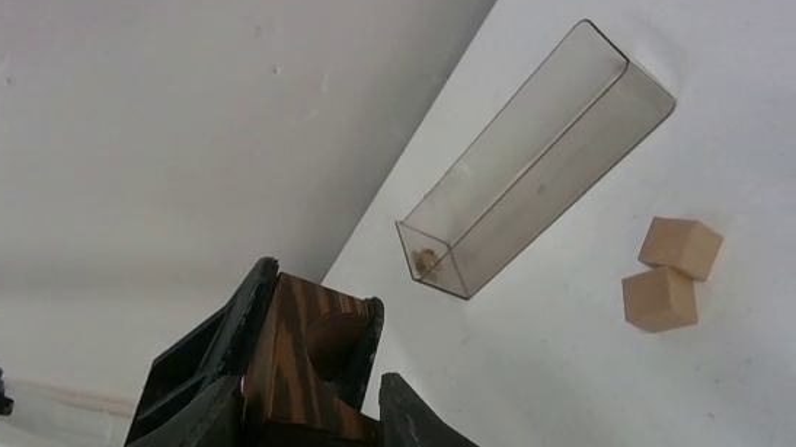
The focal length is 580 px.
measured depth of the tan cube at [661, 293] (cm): 34.0
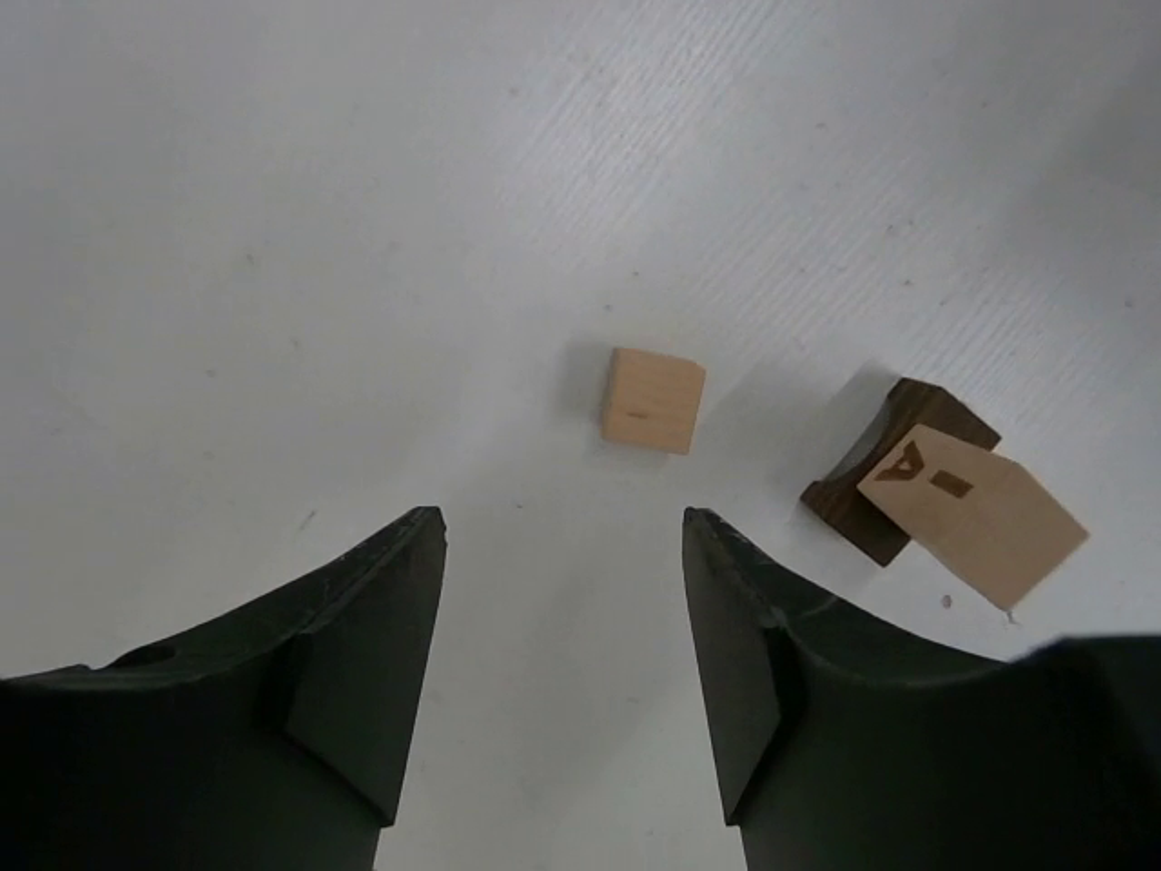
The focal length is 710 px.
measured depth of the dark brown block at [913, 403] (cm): 24.5
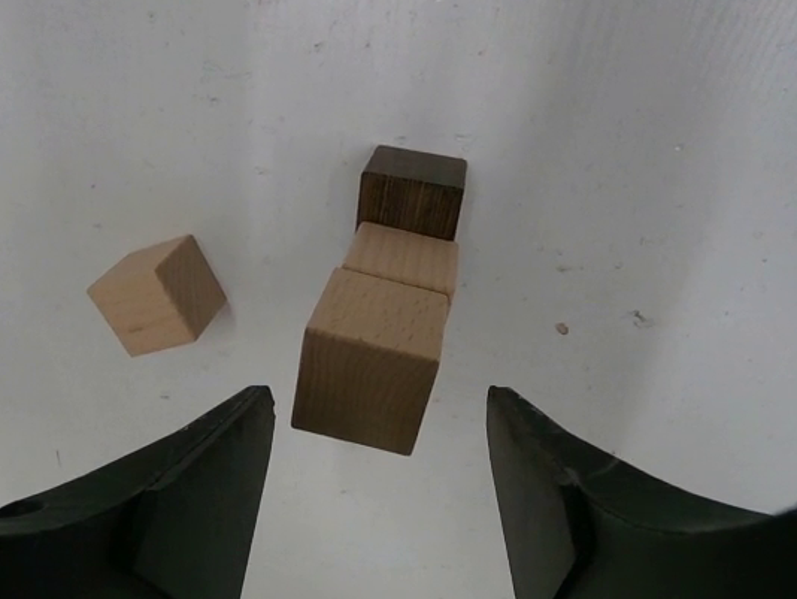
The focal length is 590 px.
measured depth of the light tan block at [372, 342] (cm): 12.2
